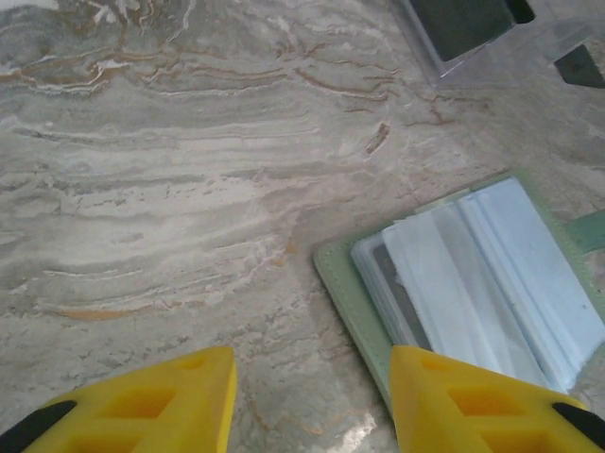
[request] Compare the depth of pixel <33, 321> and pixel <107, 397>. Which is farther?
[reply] pixel <33, 321>
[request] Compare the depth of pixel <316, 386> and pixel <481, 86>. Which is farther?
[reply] pixel <481, 86>
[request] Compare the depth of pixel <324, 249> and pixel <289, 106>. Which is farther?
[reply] pixel <289, 106>
